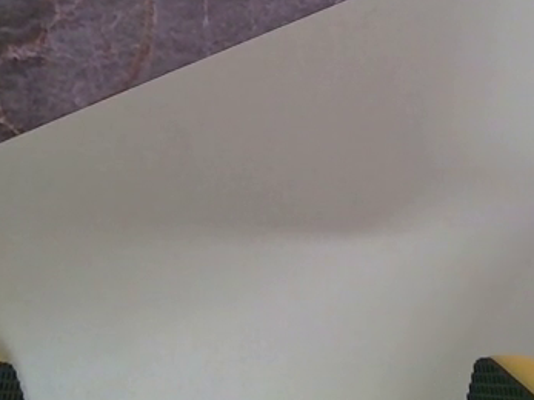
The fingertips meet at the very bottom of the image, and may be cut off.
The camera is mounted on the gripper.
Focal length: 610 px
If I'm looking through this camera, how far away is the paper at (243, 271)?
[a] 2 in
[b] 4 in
b

